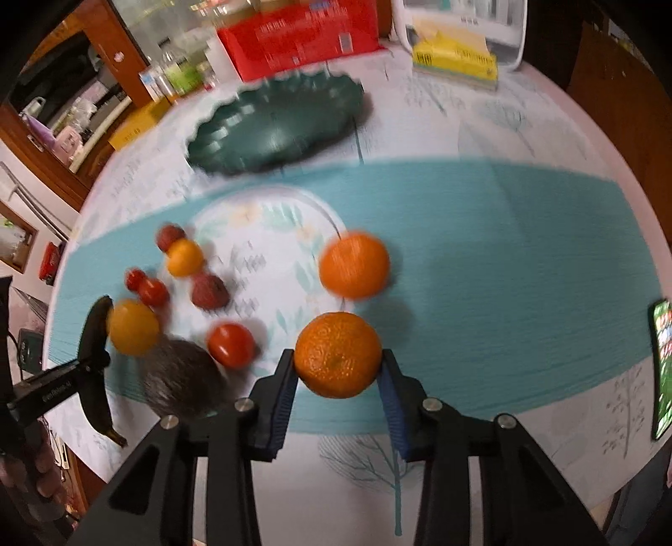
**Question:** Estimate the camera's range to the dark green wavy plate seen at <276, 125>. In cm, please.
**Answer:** The camera is 26 centimeters from the dark green wavy plate seen at <276, 125>.

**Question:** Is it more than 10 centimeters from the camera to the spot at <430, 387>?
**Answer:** yes

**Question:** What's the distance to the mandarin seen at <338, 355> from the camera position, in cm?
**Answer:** 10 centimeters from the camera.

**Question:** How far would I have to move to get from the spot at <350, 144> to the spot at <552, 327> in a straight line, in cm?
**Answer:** Approximately 25 centimeters.

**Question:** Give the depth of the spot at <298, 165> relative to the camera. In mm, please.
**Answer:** It's roughly 237 millimeters from the lens.

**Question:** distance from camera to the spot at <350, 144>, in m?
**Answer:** It's about 0.24 meters away.

